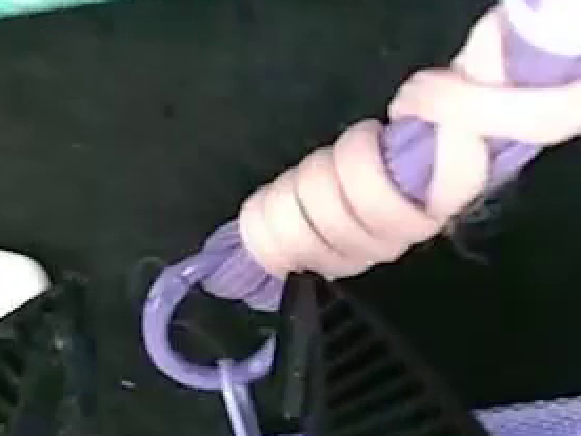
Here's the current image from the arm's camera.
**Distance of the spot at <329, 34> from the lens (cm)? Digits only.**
11.8

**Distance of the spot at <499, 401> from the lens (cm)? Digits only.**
14.7

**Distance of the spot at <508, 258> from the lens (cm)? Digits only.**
13.4

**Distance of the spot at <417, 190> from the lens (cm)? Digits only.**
11.6

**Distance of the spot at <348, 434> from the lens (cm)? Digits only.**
10.3

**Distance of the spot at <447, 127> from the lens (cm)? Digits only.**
11.1

